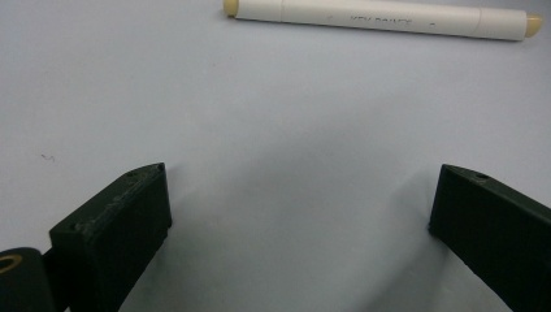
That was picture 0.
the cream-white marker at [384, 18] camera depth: 13.2 cm
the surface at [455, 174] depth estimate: 7.7 cm
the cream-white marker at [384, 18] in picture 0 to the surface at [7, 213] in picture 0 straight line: 17.3 cm
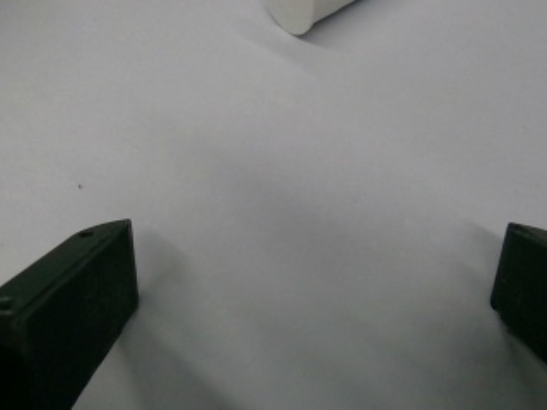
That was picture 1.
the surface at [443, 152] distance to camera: 11.6 cm
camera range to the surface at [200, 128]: 12.2 cm
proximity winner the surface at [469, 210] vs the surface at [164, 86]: the surface at [469, 210]
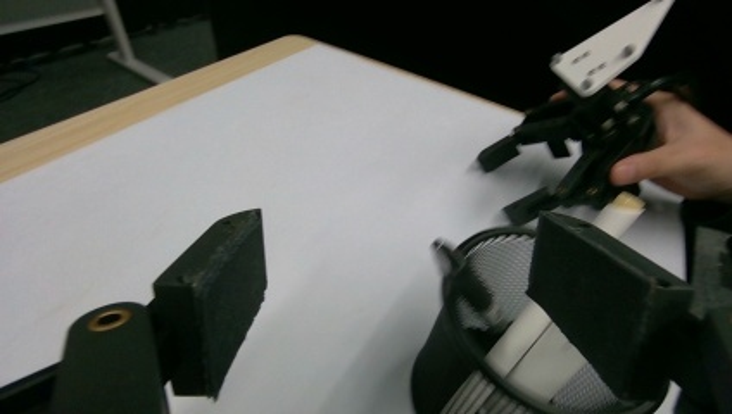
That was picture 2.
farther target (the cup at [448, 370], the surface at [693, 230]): the surface at [693, 230]
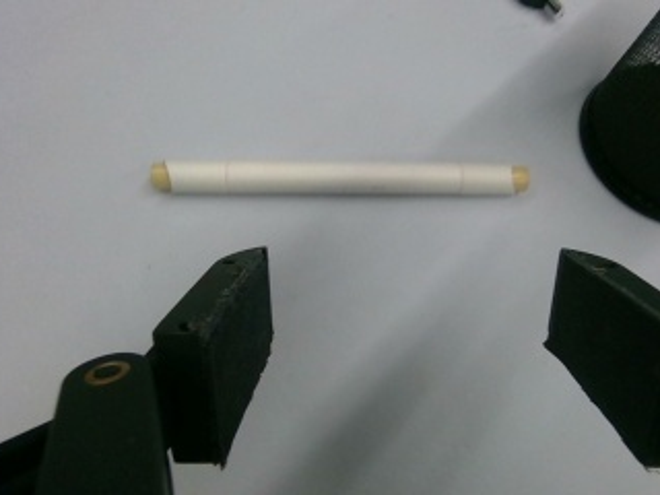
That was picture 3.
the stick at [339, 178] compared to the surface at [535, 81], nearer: the stick at [339, 178]
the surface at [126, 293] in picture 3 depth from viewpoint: 17.1 cm
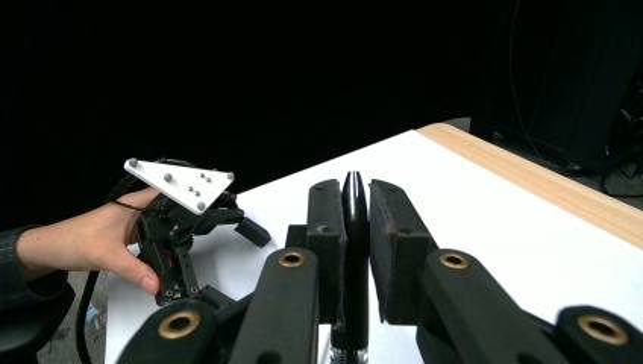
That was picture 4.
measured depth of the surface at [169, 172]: 27.6 cm
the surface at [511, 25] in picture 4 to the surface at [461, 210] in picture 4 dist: 127.0 cm
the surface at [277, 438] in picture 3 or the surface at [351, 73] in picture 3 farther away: the surface at [351, 73] in picture 3
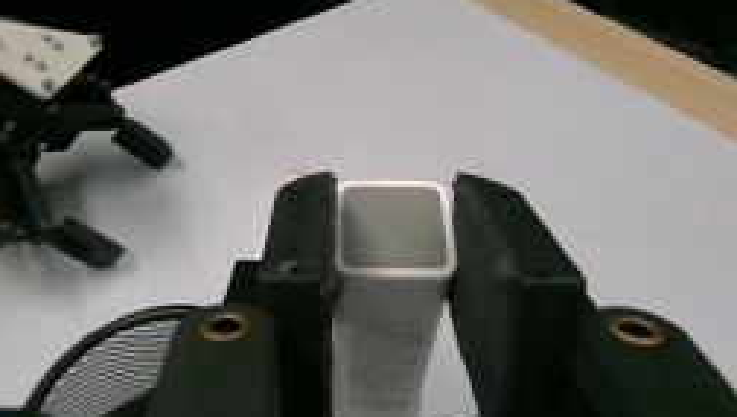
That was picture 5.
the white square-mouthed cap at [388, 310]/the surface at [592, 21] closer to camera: the white square-mouthed cap at [388, 310]
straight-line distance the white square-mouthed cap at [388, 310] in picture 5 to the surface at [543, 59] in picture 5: 45.2 cm
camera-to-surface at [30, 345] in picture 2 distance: 21.9 cm
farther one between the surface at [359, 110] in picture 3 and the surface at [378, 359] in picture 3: the surface at [359, 110] in picture 3
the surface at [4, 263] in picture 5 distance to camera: 38.6 cm
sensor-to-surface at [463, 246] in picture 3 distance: 17.4 cm
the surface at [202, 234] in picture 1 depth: 10.5 cm
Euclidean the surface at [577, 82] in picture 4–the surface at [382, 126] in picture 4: 85.5 cm
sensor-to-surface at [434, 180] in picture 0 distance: 10.6 cm
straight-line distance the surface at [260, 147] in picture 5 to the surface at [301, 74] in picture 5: 9.5 cm
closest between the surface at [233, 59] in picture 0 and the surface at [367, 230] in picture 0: the surface at [367, 230] in picture 0
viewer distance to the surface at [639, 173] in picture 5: 41.4 cm
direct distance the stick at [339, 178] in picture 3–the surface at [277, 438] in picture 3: 9.6 cm
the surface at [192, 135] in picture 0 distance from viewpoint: 11.5 cm
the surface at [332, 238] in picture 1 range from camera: 10.4 cm
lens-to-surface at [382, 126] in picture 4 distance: 120.4 cm
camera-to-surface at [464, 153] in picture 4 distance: 54.4 cm
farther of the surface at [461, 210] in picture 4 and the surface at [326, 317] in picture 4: the surface at [461, 210] in picture 4
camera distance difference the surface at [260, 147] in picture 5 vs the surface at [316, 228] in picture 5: 36.8 cm
